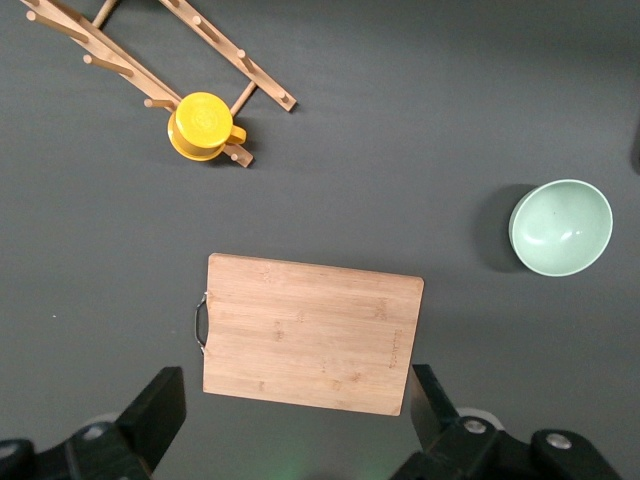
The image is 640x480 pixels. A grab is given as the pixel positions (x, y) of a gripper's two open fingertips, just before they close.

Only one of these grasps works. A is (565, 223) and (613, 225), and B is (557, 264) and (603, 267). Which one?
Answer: A

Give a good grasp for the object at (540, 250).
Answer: [[497, 226], [540, 224]]

